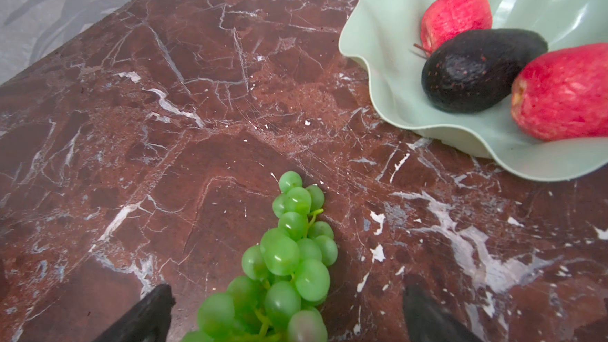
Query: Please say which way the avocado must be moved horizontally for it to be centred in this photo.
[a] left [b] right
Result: a
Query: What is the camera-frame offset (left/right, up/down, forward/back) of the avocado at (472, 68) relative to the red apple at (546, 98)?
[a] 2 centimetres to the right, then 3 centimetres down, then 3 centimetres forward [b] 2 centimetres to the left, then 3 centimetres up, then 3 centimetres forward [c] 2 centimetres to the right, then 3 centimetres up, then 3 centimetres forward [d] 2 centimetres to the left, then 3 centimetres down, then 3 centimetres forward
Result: b
